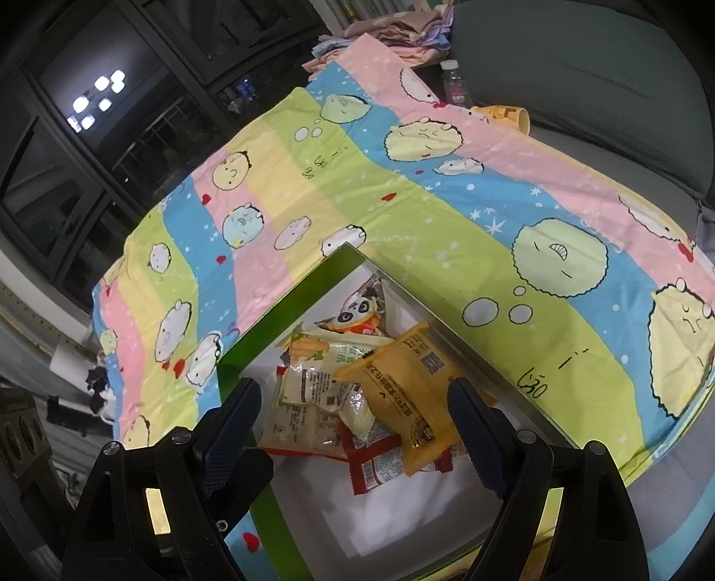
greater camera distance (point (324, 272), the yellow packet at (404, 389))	point (324, 272)
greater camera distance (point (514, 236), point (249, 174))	point (249, 174)
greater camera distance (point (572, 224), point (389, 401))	point (572, 224)
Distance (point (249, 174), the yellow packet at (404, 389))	58.6 centimeters
